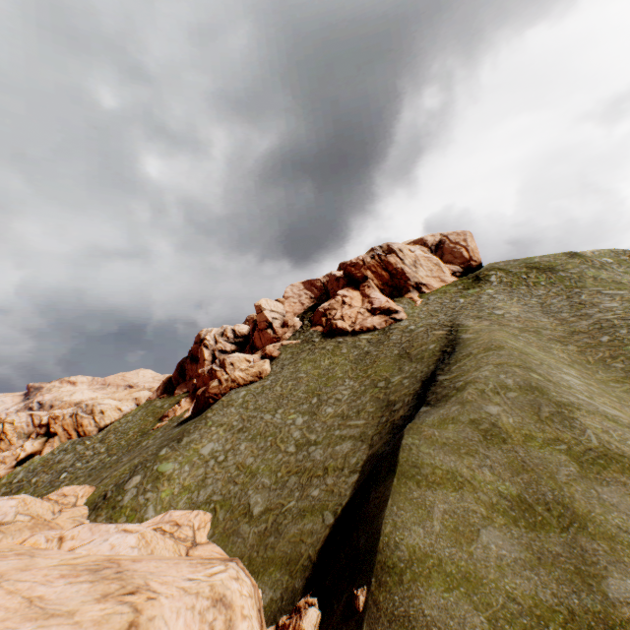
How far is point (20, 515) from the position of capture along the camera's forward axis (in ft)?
75.2

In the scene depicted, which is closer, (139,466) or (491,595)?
(491,595)

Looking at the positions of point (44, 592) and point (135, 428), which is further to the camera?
point (135, 428)

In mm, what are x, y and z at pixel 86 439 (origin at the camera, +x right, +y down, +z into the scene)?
(-39166, 21310, 53906)

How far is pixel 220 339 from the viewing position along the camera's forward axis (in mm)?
63188

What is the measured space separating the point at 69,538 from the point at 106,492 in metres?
12.8

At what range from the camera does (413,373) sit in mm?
28422

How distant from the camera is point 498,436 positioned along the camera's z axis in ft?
44.8

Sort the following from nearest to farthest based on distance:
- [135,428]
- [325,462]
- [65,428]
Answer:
[325,462] → [135,428] → [65,428]

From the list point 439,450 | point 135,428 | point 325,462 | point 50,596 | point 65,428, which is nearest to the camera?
point 50,596

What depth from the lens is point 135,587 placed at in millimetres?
9336

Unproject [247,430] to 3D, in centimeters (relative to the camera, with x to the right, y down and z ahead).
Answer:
(-657, 1126, 3067)

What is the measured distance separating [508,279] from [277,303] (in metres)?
38.7

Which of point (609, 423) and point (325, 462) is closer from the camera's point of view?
point (609, 423)

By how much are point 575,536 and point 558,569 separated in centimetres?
137

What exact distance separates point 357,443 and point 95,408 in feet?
188

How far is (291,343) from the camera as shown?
49844 millimetres

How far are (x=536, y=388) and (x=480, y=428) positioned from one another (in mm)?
4618

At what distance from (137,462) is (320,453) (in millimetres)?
19971

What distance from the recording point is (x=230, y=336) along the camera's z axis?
211 feet

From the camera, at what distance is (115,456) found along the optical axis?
4203 centimetres

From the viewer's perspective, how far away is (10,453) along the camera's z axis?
174 feet

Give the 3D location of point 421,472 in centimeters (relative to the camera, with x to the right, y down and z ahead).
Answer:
(431, 633, 1270)
